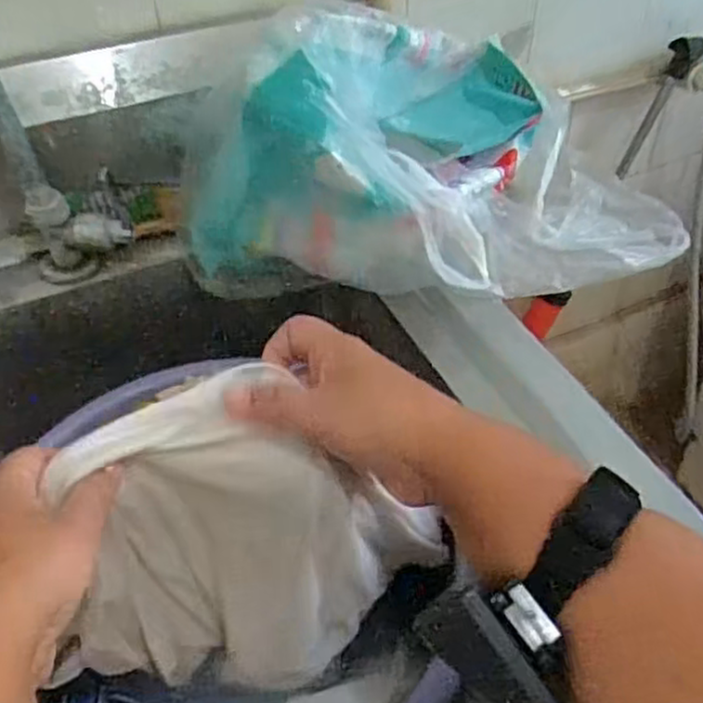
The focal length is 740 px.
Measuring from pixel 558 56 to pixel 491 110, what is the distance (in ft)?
0.975

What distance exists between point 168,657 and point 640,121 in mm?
759

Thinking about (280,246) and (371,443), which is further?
(280,246)

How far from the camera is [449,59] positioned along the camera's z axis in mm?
540

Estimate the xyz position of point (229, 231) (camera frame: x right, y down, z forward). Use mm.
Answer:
(-90, -89, 550)

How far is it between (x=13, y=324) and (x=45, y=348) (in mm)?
31

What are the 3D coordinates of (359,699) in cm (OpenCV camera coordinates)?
(0.5, 21.0, 45.1)

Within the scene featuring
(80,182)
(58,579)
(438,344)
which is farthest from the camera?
(80,182)

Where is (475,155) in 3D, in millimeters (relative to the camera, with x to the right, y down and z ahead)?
(94, -148, 562)

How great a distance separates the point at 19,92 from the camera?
1.727 feet

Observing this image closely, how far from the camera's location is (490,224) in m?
0.538

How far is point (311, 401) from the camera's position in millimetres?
363

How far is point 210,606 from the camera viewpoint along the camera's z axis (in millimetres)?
440

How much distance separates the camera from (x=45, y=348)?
1.907ft

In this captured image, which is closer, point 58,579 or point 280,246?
point 58,579

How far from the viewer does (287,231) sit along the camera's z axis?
0.533 metres

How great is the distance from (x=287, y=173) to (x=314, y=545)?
22.6 cm

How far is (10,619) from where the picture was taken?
0.963 ft

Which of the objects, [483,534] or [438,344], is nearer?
[483,534]

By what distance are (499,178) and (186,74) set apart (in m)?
0.264

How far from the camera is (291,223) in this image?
531mm

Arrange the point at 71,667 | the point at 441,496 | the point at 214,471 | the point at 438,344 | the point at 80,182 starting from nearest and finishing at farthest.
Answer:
1. the point at 441,496
2. the point at 214,471
3. the point at 71,667
4. the point at 438,344
5. the point at 80,182

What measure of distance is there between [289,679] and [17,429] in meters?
0.292
